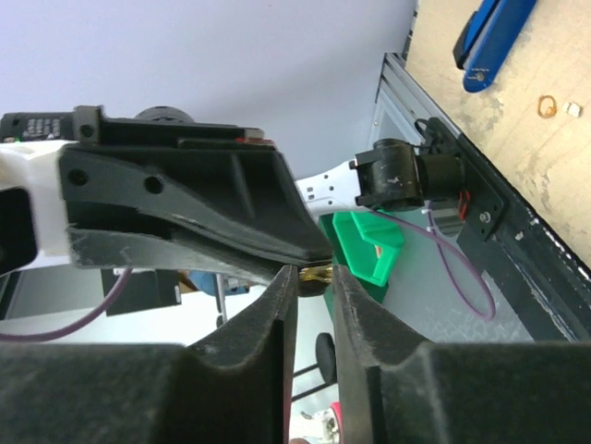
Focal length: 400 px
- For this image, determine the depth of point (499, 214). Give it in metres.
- 0.466 metres
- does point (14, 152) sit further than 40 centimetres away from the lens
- Nope
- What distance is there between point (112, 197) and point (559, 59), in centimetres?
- 41.2 centimetres
